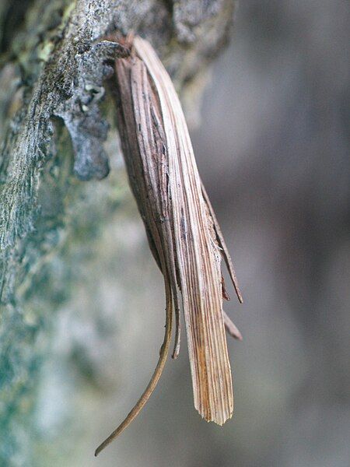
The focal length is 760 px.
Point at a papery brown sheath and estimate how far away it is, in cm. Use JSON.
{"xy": [176, 226], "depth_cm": 2.5}
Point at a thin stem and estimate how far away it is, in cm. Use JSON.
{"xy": [152, 379], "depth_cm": 2.5}
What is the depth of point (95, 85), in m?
0.027
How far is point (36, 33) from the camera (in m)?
0.029
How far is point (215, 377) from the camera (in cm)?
2.5
